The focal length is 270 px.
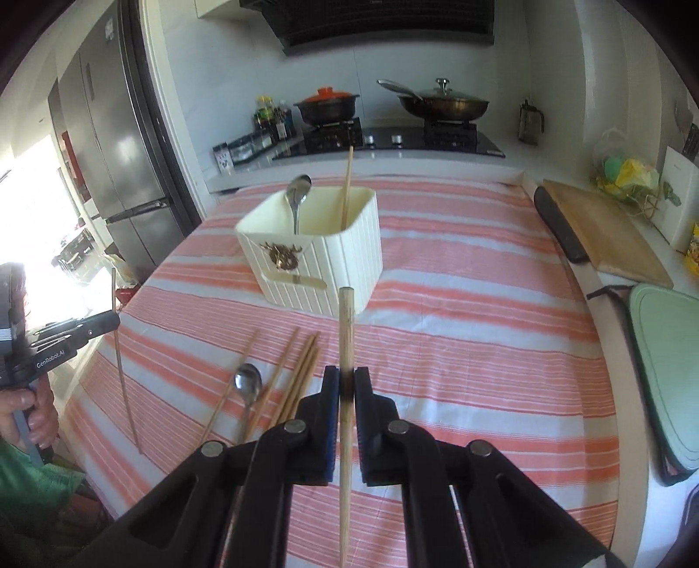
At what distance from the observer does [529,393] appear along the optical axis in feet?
0.751

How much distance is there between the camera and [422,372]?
0.277 metres

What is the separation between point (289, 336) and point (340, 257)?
0.129m

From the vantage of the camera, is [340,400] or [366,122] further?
[366,122]

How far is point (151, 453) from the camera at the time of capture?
0.761 feet

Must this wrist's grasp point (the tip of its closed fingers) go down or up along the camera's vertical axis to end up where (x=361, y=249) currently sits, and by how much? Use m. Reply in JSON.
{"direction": "up", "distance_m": 0.097}

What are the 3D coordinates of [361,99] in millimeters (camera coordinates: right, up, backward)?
(76, 921, -968)

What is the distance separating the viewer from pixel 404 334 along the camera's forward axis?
0.316 meters

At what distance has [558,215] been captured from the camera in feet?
1.197

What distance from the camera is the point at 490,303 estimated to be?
323mm

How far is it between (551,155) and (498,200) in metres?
0.527

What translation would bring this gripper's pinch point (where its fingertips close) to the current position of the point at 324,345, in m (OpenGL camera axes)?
(-0.026, -0.016, -0.193)

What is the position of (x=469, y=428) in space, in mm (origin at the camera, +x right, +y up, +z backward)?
(123, -124, -222)

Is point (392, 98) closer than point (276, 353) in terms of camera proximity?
No

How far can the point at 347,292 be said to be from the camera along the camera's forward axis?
0.471ft

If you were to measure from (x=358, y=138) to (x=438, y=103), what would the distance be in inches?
12.93

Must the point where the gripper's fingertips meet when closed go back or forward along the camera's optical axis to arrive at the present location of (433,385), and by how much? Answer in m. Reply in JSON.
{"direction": "forward", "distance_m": 0.134}

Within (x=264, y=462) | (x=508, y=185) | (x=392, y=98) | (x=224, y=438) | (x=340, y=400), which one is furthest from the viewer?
(x=392, y=98)

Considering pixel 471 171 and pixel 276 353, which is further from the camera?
pixel 471 171

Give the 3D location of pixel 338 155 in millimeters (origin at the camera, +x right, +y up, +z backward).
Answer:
(-18, 435, -712)

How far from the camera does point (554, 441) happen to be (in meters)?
0.184

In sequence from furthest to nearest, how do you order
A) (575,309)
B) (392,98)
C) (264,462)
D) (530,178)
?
1. (392,98)
2. (530,178)
3. (575,309)
4. (264,462)

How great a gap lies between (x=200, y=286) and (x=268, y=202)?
0.214 metres

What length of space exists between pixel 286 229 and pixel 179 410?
302 mm

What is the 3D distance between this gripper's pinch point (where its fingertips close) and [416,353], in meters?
0.185

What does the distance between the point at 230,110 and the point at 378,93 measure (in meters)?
0.651

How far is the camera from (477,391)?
247 millimetres
